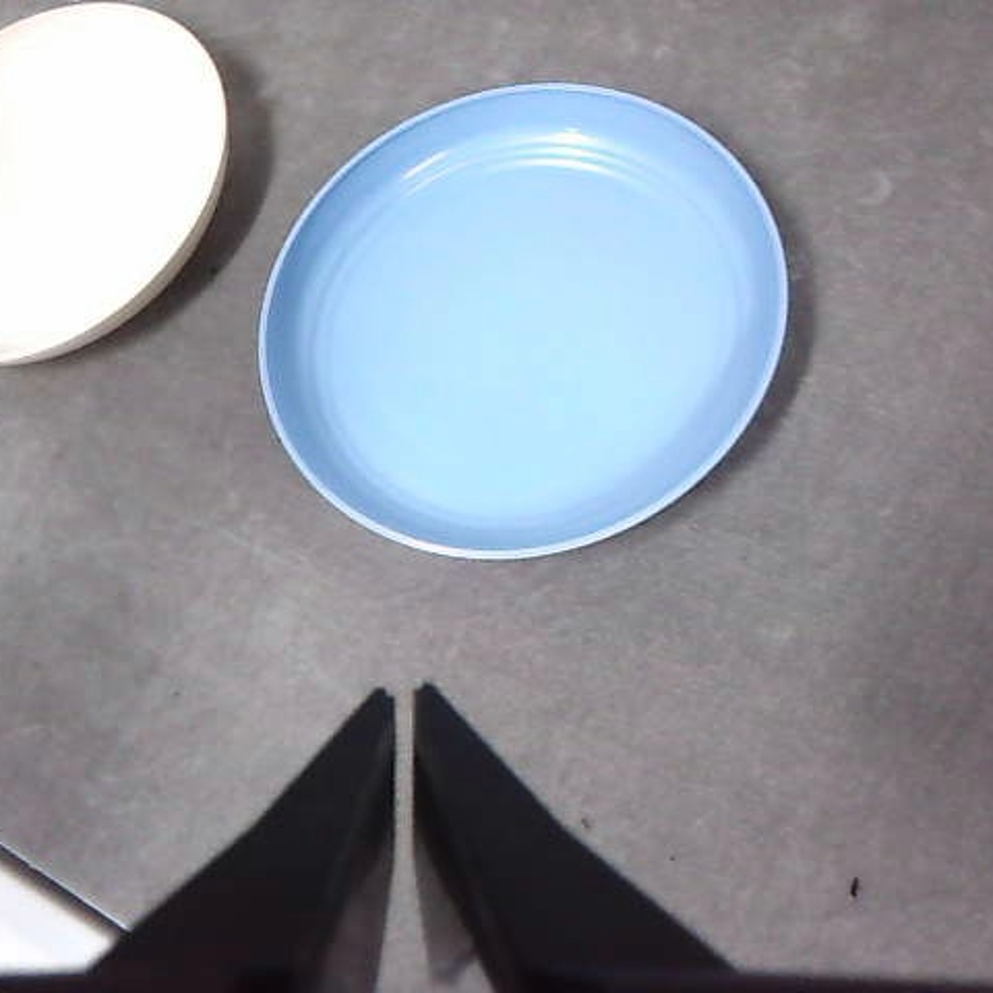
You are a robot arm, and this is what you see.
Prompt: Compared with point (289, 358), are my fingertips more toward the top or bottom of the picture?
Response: bottom

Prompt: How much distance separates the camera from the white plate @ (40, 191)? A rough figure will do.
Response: 18 inches

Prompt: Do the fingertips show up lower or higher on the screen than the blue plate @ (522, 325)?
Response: lower

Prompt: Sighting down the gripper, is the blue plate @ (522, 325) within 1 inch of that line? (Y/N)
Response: N

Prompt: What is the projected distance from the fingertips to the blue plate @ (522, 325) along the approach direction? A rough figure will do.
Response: 11 inches

